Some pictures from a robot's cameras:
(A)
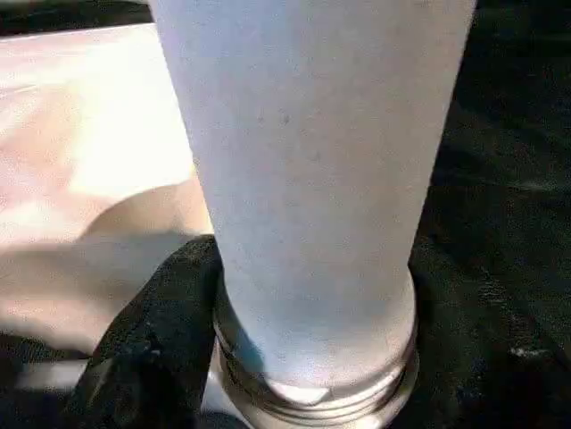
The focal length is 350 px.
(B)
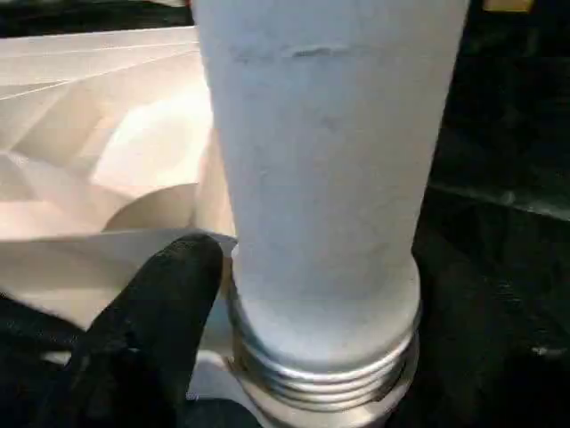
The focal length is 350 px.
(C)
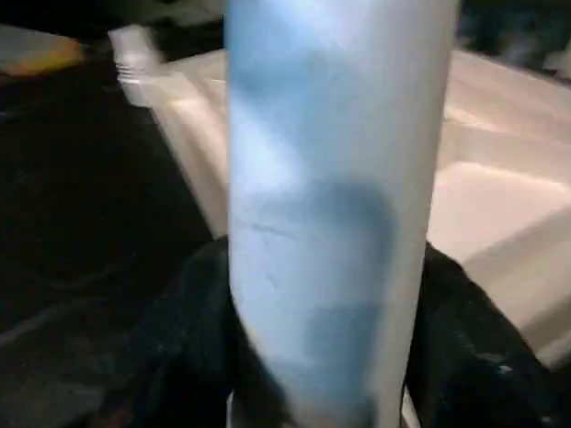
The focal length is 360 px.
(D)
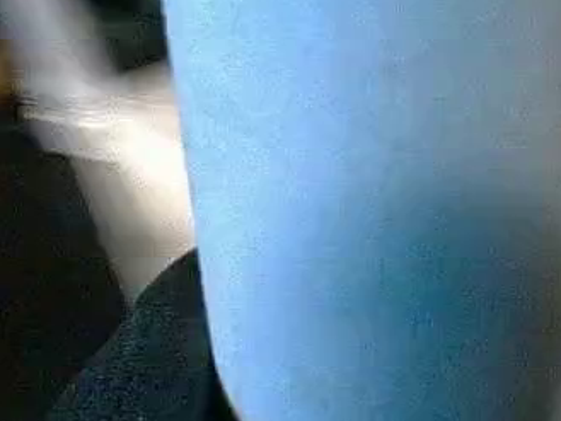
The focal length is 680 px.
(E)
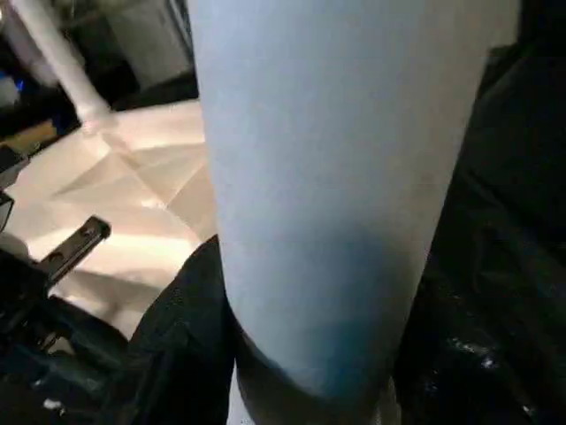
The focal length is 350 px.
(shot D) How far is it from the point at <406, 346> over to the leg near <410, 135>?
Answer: 2.0cm
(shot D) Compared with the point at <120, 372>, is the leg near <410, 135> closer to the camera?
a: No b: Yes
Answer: b
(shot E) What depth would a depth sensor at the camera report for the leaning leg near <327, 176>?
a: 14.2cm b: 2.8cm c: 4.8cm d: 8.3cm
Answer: c
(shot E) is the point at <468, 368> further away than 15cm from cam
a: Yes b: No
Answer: b
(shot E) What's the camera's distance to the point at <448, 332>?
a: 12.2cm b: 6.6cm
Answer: b
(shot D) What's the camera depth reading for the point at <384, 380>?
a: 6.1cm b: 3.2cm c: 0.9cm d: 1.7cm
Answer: a
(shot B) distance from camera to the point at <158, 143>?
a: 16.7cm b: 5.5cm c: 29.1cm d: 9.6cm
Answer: c
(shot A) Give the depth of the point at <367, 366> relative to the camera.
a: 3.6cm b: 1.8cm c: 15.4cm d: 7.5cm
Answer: d
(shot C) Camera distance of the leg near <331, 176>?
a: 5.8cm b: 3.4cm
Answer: a
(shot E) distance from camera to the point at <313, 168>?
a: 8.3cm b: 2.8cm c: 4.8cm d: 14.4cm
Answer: c
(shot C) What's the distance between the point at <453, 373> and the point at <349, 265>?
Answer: 2.9cm
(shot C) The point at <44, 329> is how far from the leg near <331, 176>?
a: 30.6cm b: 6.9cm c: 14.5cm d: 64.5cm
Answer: a
